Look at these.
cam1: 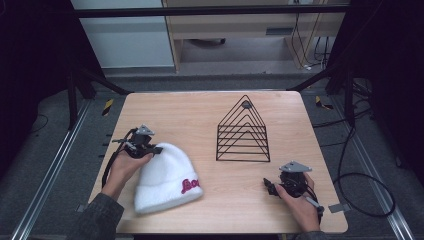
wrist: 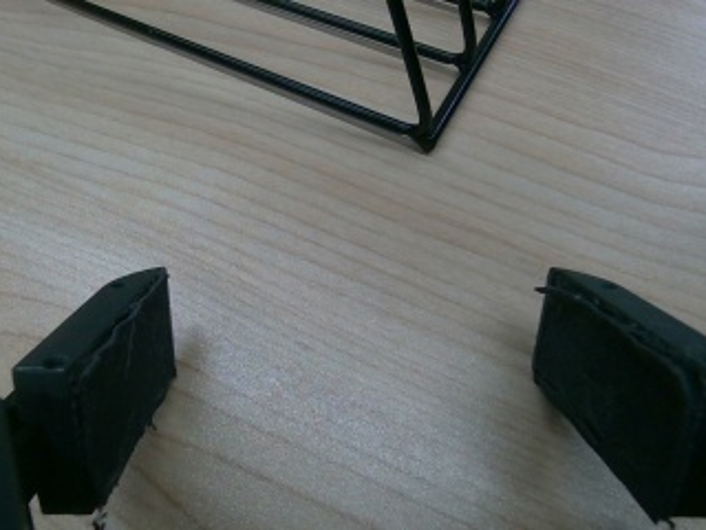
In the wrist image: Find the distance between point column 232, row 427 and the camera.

About 0.095 meters

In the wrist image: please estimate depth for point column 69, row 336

About 0.062 meters

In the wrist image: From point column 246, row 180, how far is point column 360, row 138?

About 0.034 meters

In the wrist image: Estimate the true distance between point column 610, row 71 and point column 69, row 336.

About 0.164 meters

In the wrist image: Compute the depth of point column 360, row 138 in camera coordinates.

About 0.135 meters

